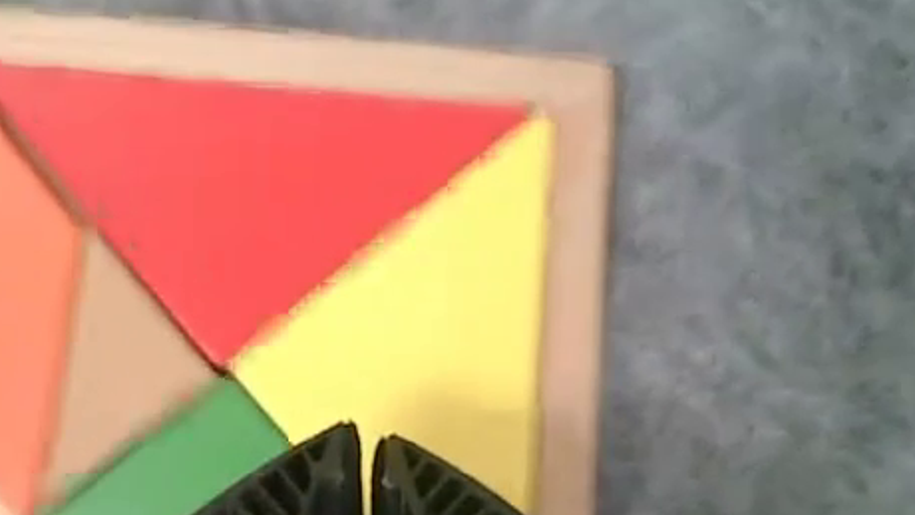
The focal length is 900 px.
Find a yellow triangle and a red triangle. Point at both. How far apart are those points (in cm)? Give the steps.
Yellow triangle: at (412, 344), depth ≈ 14.9 cm
Red triangle: at (237, 193), depth ≈ 15.3 cm
Difference across the image ≈ 3.9 cm
Depth difference = 15.3 − 14.9 = 0.4 cm
Distance = √(difference across the image² + depth difference²) = √(3.9² + 0.4²) = 3.9 cm
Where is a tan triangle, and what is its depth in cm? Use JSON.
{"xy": [134, 368], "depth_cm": 14.8}
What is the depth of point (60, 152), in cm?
15.3
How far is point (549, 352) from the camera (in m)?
0.150
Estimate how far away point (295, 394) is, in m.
0.147
